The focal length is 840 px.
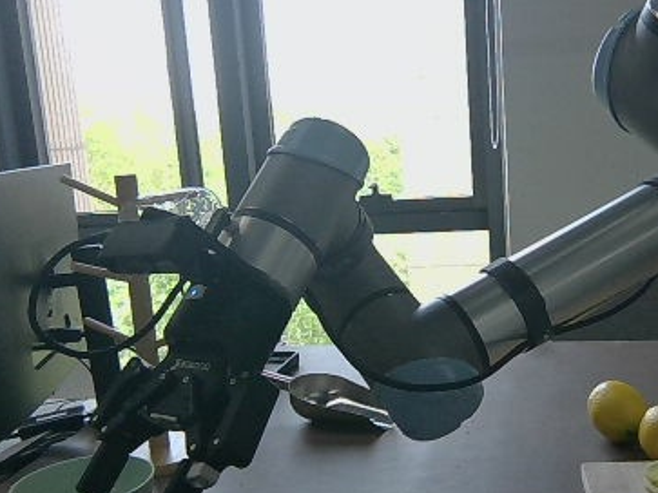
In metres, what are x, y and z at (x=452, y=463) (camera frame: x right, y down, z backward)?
(0.139, 0.246, -0.937)

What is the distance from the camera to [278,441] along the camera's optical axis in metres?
1.06

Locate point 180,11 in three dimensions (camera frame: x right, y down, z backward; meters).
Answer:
(-0.252, -0.403, -1.516)

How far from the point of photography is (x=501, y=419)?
3.475 feet

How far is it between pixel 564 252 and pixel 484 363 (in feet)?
0.36

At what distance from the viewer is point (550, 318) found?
2.065 feet

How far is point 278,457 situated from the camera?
101.0 centimetres

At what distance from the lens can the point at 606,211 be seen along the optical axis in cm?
66.4

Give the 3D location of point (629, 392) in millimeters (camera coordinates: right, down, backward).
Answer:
(350, 170, -946)

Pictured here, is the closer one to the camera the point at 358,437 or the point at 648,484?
the point at 648,484

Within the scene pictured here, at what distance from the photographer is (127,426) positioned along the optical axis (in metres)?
0.61

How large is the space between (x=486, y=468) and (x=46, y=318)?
0.69 meters

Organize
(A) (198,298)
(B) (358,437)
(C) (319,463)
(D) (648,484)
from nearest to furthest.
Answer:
(A) (198,298), (D) (648,484), (C) (319,463), (B) (358,437)

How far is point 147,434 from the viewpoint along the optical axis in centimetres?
60.9

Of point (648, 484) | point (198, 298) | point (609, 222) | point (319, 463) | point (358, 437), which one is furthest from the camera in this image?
point (358, 437)

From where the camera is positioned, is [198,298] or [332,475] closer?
[198,298]

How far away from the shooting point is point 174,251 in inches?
22.31

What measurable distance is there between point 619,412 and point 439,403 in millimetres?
416

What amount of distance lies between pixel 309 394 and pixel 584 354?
18.39 inches

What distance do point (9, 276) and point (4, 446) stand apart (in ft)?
0.95

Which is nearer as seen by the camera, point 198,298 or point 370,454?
point 198,298

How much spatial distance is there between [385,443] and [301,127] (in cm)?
49.5

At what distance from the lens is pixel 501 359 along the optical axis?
0.63m
